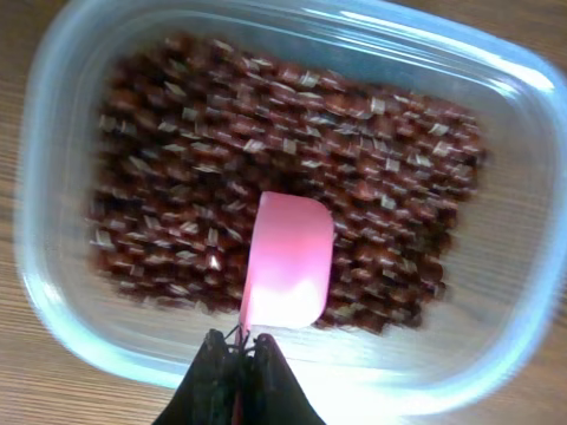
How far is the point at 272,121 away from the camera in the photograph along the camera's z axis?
132 millimetres

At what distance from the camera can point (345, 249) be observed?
0.15 meters

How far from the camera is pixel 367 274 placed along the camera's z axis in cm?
15.1

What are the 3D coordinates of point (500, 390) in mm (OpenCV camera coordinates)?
(119, 98, 223)

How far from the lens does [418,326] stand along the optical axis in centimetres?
15.6

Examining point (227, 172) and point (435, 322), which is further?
point (435, 322)

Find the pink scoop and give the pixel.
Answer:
(287, 260)

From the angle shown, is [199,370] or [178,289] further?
[178,289]

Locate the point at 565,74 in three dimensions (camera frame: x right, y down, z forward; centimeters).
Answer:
(13.6, -6.7, 19.8)

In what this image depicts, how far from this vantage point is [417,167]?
146mm

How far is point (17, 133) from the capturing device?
158 millimetres

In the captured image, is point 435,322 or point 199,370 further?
point 435,322

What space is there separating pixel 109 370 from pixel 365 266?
0.13m

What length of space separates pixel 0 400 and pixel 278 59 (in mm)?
204

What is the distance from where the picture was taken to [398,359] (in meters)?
0.21

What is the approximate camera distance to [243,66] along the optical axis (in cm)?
12.2

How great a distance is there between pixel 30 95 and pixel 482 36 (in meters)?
0.21

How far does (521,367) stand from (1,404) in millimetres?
273
